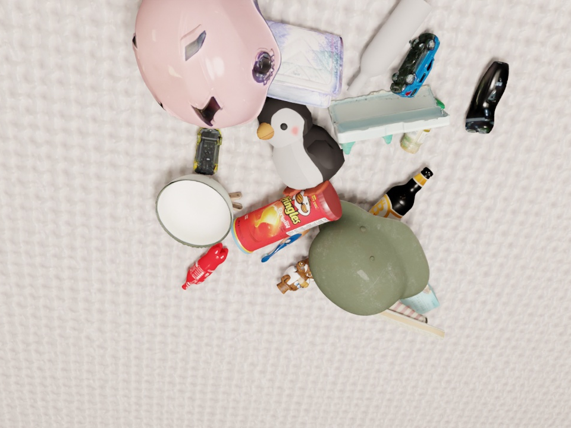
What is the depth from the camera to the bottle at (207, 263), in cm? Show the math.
Edge pixels: (182, 288), (225, 246)
Real span across the view ≈ 13.1 cm
Span in the image = √((225 - 182)² + (288 - 246)²) = 60 px
Focal length ≈ 550 px
Depth = focal length × real span / span in the image = 550 × 13.1 / 60 = 120.1 cm
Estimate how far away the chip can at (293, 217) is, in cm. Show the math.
Edge pixels: (232, 233), (337, 194)
Real span across the view ≈ 22.5 cm
Span in the image = √((337 - 232)² + (233 - 194)²) = 112 px
Depth = focal length × real span / span in the image = 550 × 22.5 / 112 = 110.5 cm
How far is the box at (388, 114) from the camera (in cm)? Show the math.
Edge pixels: (332, 125), (442, 106)
Real span across the view ≈ 20.1 cm
Span in the image = √((442 - 332)² + (125 - 106)²) = 112 px
Depth = focal length × real span / span in the image = 550 × 20.1 / 112 = 98.7 cm
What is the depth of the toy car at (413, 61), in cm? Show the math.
Edge pixels: (432, 33), (399, 95)
Real span across the view ≈ 12.5 cm
Span in the image = √((432 - 399)² + (95 - 33)²) = 70 px
Depth = focal length × real span / span in the image = 550 × 12.5 / 70 = 98.2 cm
